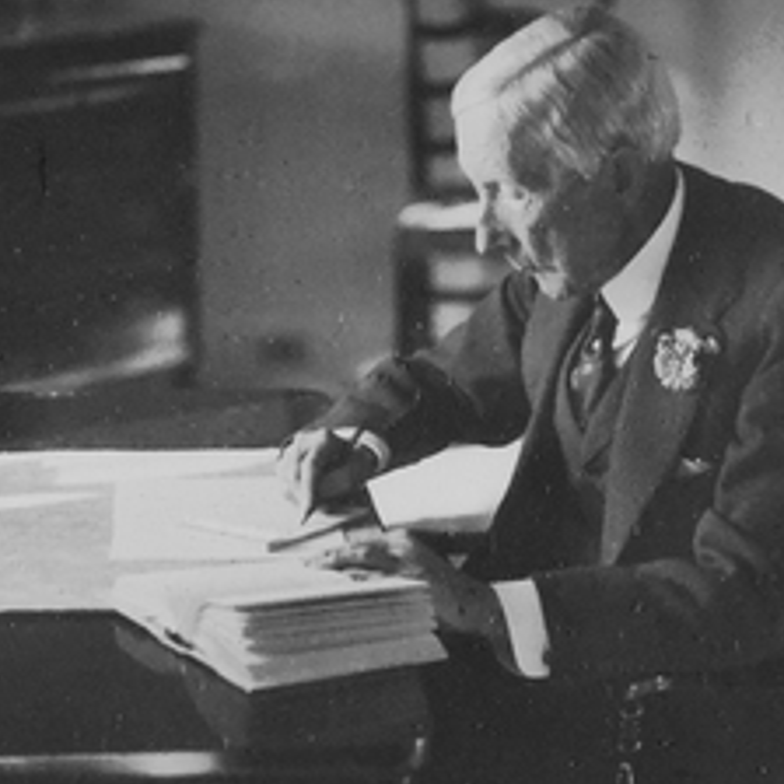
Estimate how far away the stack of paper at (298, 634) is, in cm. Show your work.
Opposite edges: (120, 615), (429, 594)
True size ≈ 26.7 cm
Apparent size = √((429 - 120)² + (615 - 594)²) = 310 px
Focal length ≈ 2160 px
Depth = focal length × true size / apparent size = 2160 × 26.7 / 310 = 186.0 cm
